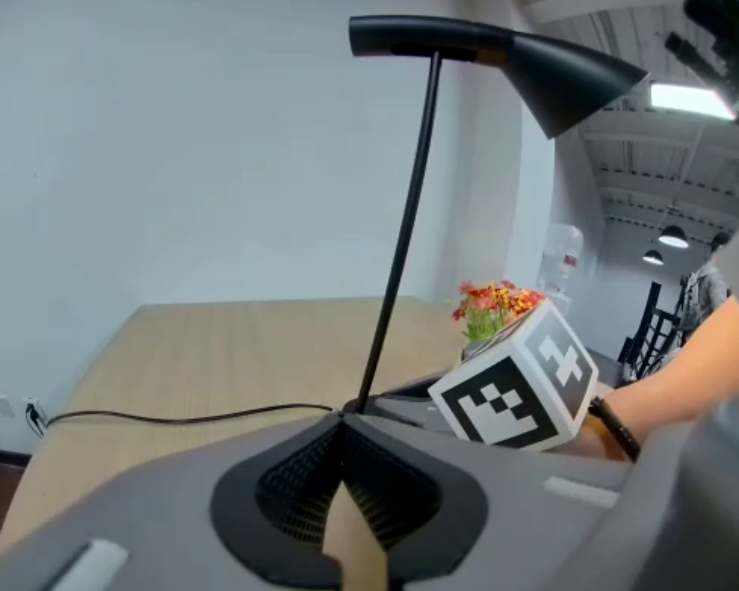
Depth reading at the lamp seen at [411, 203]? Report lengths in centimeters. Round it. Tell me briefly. The camera is 19 cm from the lamp seen at [411, 203].
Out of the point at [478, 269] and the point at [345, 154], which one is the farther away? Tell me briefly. I'd go with the point at [478, 269].
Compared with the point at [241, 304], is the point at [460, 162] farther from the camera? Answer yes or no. Yes.
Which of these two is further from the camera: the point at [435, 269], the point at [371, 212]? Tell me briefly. It's the point at [435, 269].
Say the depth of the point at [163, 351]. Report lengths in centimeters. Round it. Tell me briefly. Roughly 30 cm.
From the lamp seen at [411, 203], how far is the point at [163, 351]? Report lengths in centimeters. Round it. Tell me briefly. roughly 45 cm
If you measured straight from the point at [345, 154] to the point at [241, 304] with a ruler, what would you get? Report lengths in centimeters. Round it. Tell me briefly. It comes to 56 cm.
